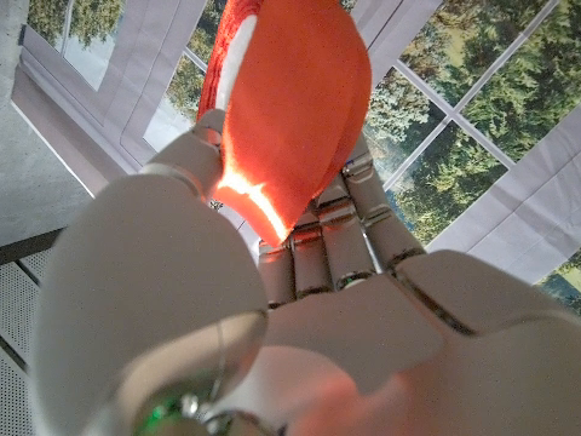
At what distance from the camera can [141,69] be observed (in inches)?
21.87

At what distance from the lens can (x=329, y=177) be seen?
0.346 feet

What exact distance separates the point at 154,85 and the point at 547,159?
0.701 meters

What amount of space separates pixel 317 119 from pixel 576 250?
0.551m

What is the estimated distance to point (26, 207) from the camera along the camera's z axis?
1008mm

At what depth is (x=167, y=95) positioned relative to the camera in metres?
0.551

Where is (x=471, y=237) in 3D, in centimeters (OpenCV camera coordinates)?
(29.6, 3.1, 46.6)

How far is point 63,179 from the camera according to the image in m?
1.075

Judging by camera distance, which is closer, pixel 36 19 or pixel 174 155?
pixel 174 155

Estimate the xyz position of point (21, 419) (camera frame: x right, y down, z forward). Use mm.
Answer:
(-845, 580, 773)

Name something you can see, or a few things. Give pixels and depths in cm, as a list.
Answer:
- ribbon (291, 109): 9.3 cm

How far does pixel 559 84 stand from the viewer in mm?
408

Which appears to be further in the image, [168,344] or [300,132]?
[300,132]

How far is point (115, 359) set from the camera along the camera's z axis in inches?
1.52

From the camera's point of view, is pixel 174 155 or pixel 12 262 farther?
pixel 12 262

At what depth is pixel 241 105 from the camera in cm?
8.9

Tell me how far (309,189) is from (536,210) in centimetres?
50.0

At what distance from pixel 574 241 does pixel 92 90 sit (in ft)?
3.121
